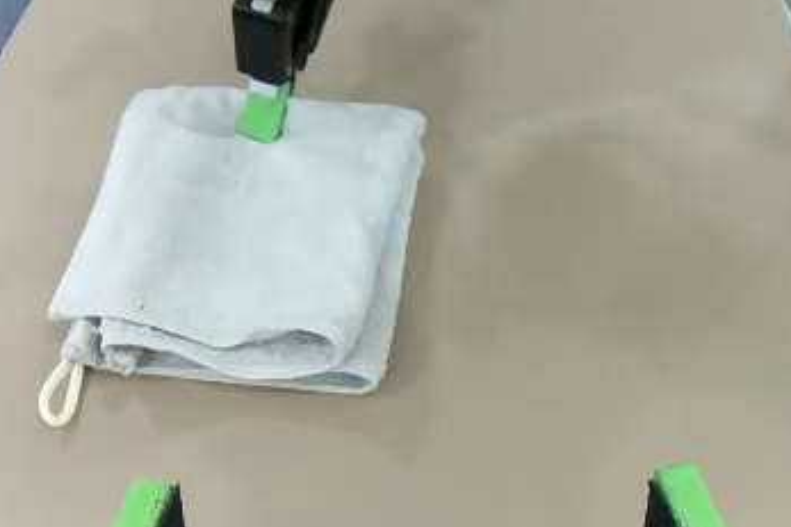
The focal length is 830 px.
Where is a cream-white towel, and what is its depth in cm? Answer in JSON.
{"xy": [238, 258], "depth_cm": 40.9}
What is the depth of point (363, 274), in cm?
40.3
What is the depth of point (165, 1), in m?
0.59
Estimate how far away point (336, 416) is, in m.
0.38
